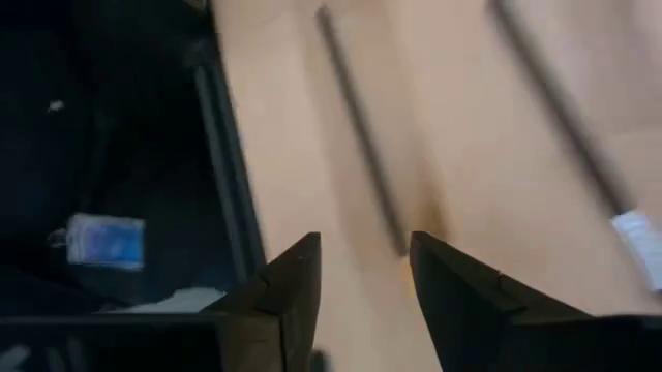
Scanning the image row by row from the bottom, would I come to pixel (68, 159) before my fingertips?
No.
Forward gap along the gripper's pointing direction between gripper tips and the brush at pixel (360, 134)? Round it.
7 centimeters or so.
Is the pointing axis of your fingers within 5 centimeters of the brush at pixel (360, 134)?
yes
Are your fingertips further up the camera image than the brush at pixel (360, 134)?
No.
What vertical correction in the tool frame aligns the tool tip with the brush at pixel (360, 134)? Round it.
It's 2 centimeters up in the gripper's frame.
